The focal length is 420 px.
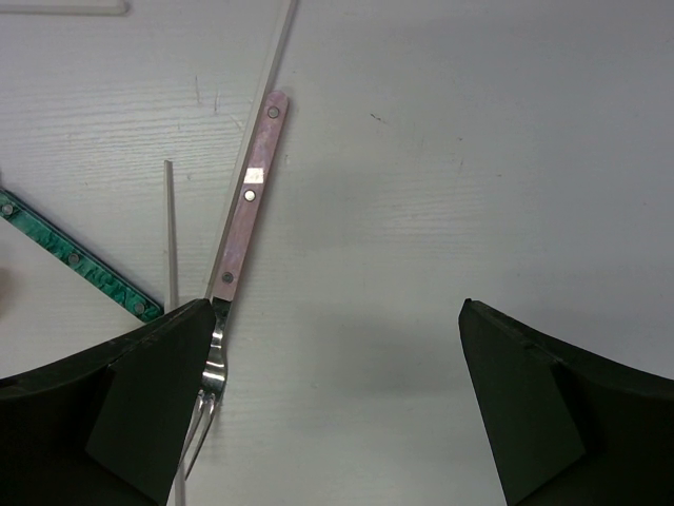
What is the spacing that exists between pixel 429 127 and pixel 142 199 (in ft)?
0.54

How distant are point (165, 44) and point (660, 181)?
0.923 ft

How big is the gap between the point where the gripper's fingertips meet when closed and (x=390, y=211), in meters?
0.10

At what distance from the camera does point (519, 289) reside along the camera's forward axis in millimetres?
231

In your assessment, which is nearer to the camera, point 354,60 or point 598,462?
point 598,462

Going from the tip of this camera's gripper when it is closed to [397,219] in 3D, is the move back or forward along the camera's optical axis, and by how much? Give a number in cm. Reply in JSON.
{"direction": "forward", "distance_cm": 8.1}

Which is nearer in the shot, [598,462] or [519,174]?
[598,462]

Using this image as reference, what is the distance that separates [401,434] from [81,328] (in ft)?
0.65

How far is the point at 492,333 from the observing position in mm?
117

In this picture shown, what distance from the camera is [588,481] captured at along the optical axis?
73 mm

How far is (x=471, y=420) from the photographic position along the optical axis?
0.778 feet

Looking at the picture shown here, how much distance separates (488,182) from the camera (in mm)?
227

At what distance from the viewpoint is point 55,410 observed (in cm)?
6.8

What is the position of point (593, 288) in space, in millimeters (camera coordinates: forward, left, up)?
(229, -145, -21)

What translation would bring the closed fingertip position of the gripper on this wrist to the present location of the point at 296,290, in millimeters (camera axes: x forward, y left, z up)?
(85, 21, -1)

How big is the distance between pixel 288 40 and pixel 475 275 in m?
0.17

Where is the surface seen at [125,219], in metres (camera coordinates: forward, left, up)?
(0.235, 0.118, 0.018)

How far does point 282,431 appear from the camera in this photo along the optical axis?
0.792 ft

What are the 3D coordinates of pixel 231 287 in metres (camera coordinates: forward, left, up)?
(0.229, 0.056, -0.020)

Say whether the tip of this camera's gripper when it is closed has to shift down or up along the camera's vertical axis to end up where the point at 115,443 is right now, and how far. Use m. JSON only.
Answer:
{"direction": "down", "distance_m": 0.019}

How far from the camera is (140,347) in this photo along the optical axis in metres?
0.10

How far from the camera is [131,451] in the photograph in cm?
9.2

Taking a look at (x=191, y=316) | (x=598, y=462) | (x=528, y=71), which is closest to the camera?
(x=598, y=462)

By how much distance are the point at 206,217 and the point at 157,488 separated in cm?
15.3

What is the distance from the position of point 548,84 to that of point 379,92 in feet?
0.30

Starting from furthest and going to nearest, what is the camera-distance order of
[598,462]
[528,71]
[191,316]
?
[528,71] > [191,316] > [598,462]
